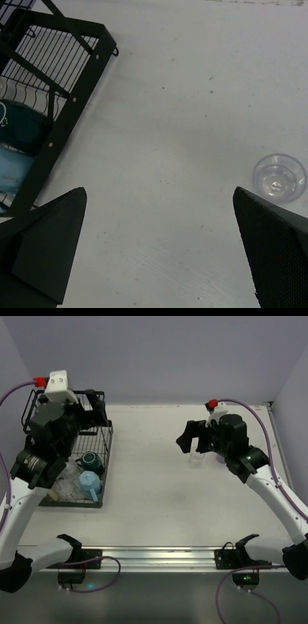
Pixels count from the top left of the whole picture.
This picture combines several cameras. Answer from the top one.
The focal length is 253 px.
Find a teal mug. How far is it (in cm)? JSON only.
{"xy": [11, 122], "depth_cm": 40.1}
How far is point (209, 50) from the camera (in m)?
0.466
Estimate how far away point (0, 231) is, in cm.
8.2
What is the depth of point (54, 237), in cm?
10.5
